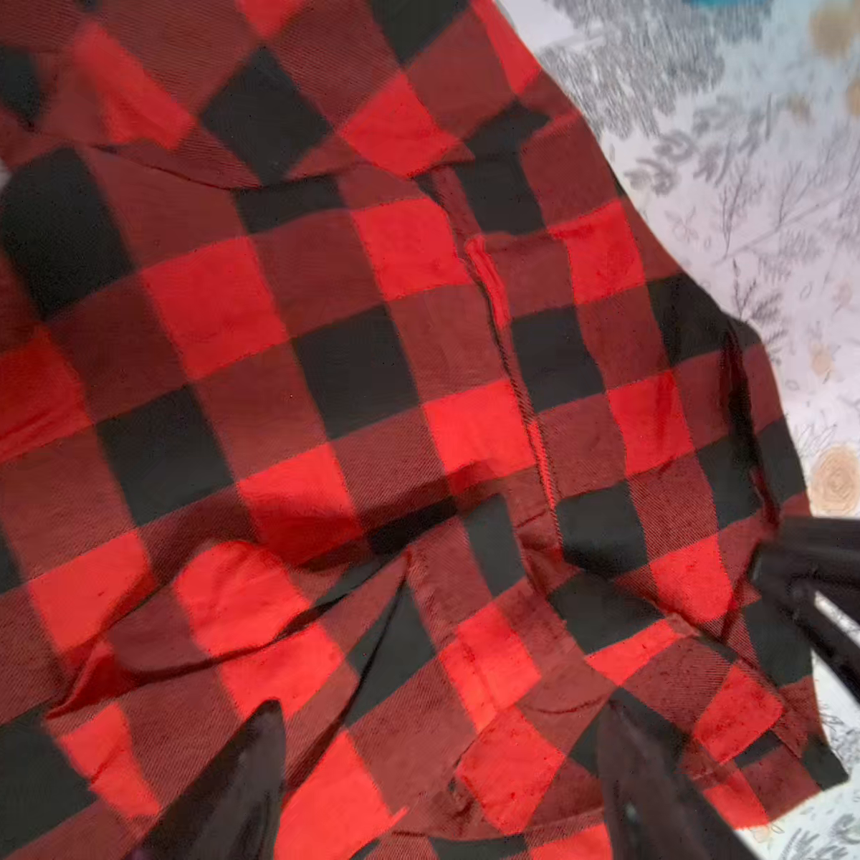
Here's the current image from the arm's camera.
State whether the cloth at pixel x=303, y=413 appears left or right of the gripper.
Left
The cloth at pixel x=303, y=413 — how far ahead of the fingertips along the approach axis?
Approximately 11.7 cm
